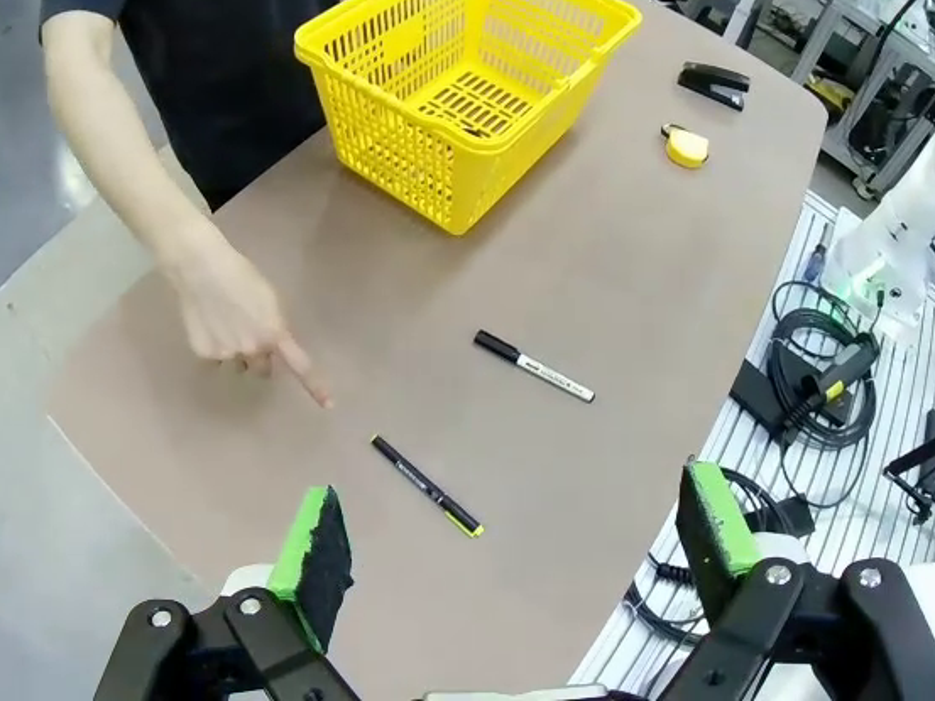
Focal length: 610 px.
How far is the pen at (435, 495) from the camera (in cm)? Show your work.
Actual span ≈ 13.3 cm
Edges: (371, 439), (479, 534)
Apparent span = sqrt((479 - 371)^2 + (534 - 439)^2) = 144 px
Distance = focal length * actual span / apparent span = 610 * 13.3 / 144 = 56.3 cm
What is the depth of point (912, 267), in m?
0.872
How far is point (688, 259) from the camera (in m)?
0.734
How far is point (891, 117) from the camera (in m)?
2.207
